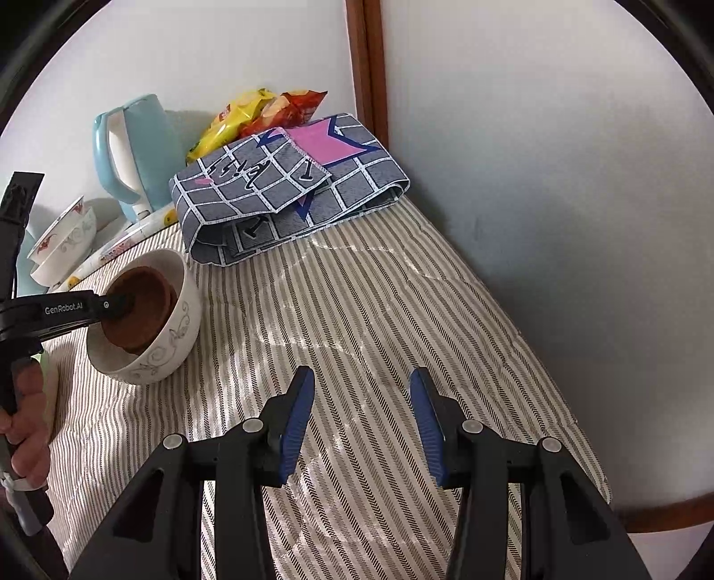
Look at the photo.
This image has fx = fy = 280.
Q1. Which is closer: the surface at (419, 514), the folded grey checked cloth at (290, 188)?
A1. The surface at (419, 514)

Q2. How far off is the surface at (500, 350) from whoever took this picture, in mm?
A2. Roughly 191 millimetres

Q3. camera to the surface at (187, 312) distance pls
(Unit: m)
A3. Roughly 0.169 metres

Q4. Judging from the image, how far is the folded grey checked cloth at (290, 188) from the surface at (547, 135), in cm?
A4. Roughly 28.3 centimetres

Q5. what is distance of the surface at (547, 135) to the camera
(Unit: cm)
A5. Roughly 19.0 centimetres

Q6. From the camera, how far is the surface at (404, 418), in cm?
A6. Roughly 16.8 centimetres

